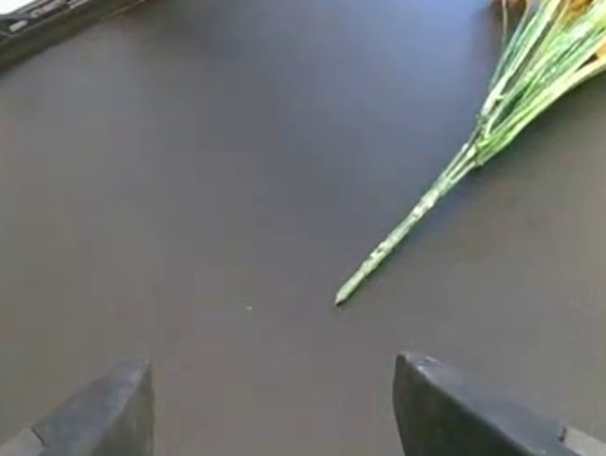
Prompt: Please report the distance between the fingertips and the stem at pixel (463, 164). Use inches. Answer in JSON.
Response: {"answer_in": 8.3}

